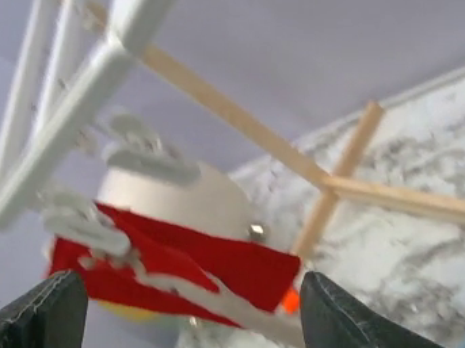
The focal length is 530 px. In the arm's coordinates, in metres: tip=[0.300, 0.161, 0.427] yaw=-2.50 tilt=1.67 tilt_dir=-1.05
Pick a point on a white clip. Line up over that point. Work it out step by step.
White clip: at (72, 217)
Going straight down, the gripper lands: right of the image
Gap right in the image ≈ -0.124 m
Gap up in the image ≈ 0.143 m
Image right, in the arm's axes = (cos(yaw), sin(yaw)) = (cos(-2.50), sin(-2.50)) = (-0.801, -0.598)
Image up, in the arm's axes = (-sin(yaw), cos(yaw)) = (0.598, -0.801)
Move = gap right × image right + gap up × image up = -0.124 × (-0.801, -0.598) + 0.143 × (0.598, -0.801) = (0.185, -0.040) m
Goal = tip + move = (0.300, 0.161) + (0.185, -0.040) = (0.485, 0.121) m
Distance to move = √(0.185² + (-0.040)²) = 0.189 m
Already lined up (within 0.02 m)? 0.189 ≥ 0.02, so no
